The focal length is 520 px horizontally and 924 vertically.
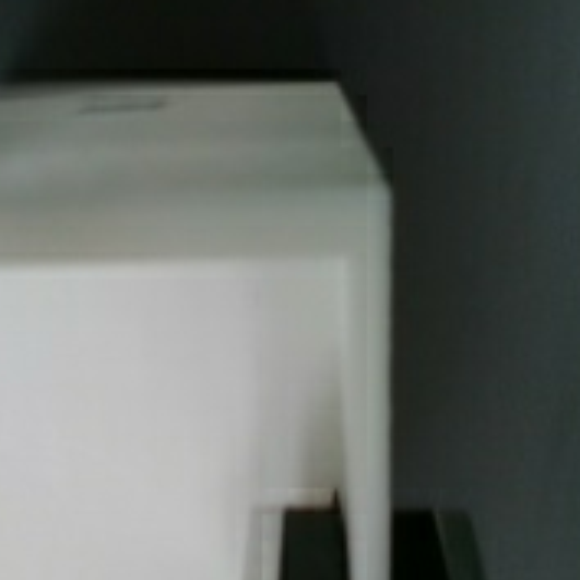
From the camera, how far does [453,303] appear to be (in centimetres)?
18.1

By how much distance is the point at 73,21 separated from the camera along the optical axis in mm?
171

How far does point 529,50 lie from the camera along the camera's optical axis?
0.548 ft

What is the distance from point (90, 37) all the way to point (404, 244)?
0.364 ft

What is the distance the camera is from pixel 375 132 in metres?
0.173

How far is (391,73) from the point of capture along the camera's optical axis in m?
0.170

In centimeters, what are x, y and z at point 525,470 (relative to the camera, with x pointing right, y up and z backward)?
(8.8, -3.8, -19.0)

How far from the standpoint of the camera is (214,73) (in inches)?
6.76

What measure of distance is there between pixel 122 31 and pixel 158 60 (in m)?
0.012

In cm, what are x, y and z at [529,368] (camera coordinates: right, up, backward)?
(8.7, -1.6, -18.4)

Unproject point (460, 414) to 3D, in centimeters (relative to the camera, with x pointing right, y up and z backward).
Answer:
(6.3, -2.6, -18.8)

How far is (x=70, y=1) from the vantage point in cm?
17.0

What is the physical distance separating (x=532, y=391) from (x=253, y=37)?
0.400ft

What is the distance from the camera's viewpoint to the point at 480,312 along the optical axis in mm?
182

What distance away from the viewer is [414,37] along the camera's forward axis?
0.551 ft

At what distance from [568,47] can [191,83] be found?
12.5 cm

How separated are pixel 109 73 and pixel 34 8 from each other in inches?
1.02

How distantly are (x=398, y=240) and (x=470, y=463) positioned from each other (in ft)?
0.184
